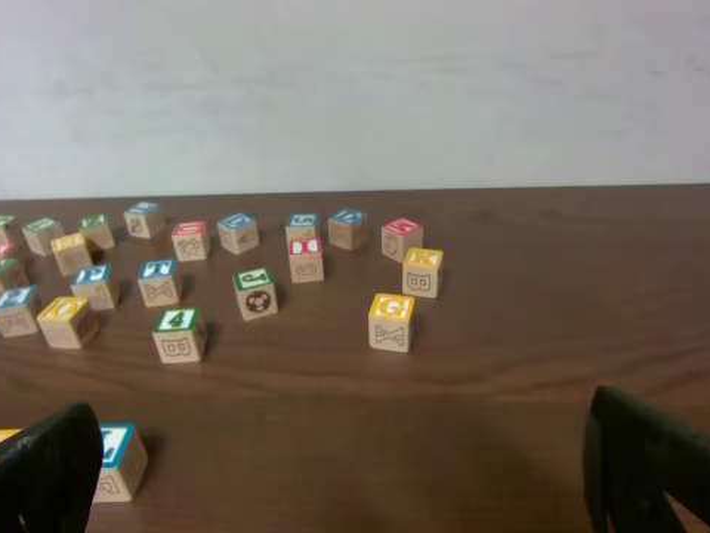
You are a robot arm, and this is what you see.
Please determine how far apart the spot at (193, 478) and the spot at (456, 357) are. (in millimeters) Answer: About 192 mm, straight-line.
Looking at this photo, would you say the spot at (107, 108) is nearer to the camera than the spot at (558, 378)? Write 1 for yes and 0 for no. Answer: 0
Ranking the spot at (193, 478) and the spot at (644, 48) by distance from the camera, which comes out farther? Answer: The farther one is the spot at (644, 48).
What's the difference between how far the spot at (527, 486) is and how far the spot at (605, 415) is from the camera (millimeters)? Answer: Around 172 mm, I think.
Compute the depth of the spot at (456, 357) in camera coordinates. (in millimeters) Answer: It's about 350 mm away.
Tell me the distance between the spot at (605, 415) and the spot at (558, 378). (in millimeters) Answer: They're about 260 mm apart.
